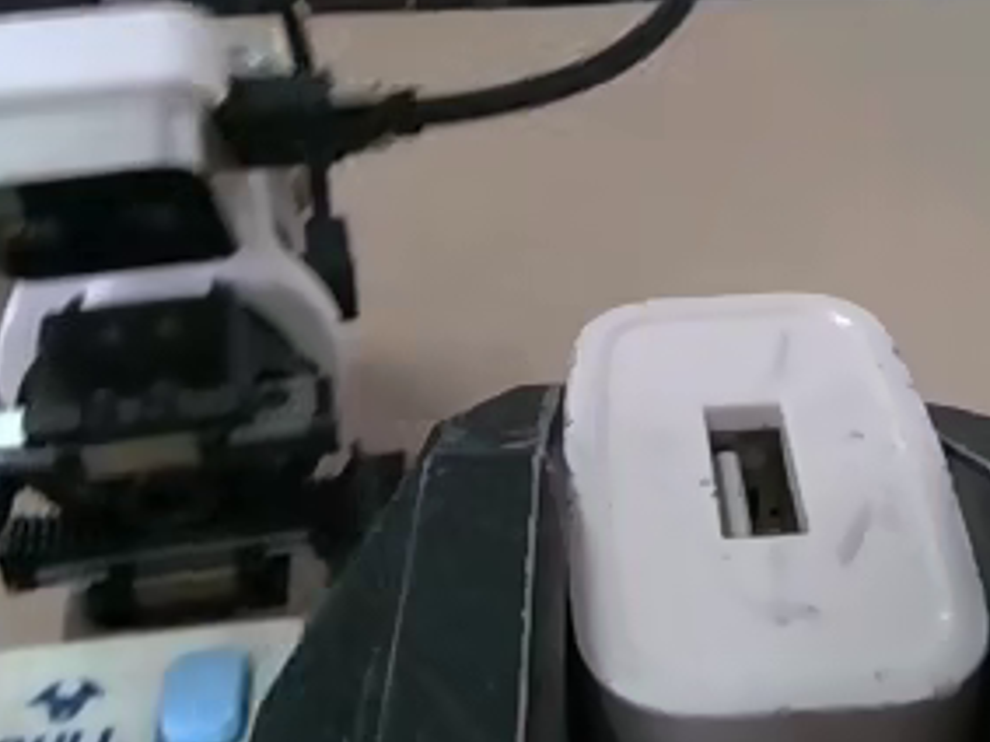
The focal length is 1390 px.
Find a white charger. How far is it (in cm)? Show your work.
Pixel: (774, 586)
Opposite edges: (601, 708), (974, 681)
Span in pixels = √((974 - 601)² + (708 - 681)²) = 374 px
Real span ≈ 1.9 cm
Distance = focal length × real span / span in pixels = 1390 × 1.9 / 374 = 7.1 cm
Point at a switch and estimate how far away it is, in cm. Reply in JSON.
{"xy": [208, 684], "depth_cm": 20.5}
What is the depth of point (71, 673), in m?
0.207
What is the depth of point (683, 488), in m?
0.079
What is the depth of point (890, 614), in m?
0.071
